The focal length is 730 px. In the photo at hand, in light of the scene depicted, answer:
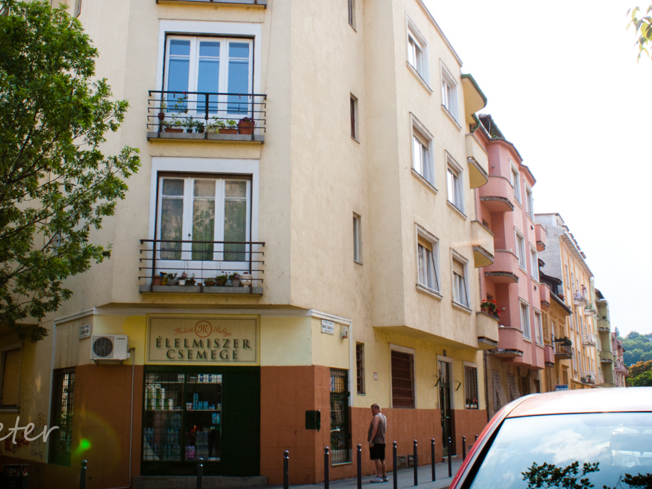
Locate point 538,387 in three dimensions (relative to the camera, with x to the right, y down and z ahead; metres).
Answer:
(11.58, 7.76, 40.63)

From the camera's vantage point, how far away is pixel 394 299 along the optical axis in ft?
63.2

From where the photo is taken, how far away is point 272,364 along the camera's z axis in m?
15.6

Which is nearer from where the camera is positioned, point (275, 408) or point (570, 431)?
point (570, 431)

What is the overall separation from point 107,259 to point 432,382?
11.9 m

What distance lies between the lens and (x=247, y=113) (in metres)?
16.2

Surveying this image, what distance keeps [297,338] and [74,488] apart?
5.26m

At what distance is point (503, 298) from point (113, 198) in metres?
22.0

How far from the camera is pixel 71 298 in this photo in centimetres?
1623

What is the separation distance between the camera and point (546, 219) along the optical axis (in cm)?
5150

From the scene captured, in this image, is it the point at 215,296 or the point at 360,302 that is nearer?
the point at 215,296

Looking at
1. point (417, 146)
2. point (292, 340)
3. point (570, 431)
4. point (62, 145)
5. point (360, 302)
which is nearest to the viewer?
point (570, 431)

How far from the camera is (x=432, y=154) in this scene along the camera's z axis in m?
23.6

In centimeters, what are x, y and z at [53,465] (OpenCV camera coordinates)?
(-576, 466, 1559)

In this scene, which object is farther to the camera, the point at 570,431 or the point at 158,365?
the point at 158,365

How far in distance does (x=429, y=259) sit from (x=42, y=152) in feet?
42.0

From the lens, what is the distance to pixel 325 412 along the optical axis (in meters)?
16.1

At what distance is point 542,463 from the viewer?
10.8ft

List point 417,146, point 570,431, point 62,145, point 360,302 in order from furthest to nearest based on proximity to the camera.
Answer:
point 417,146 > point 360,302 > point 62,145 > point 570,431

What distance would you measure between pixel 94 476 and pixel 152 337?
2884mm

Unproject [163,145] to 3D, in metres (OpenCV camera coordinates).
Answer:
(-3.56, -2.15, 15.74)

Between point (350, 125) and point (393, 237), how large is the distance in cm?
327

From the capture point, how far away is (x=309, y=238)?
16471mm
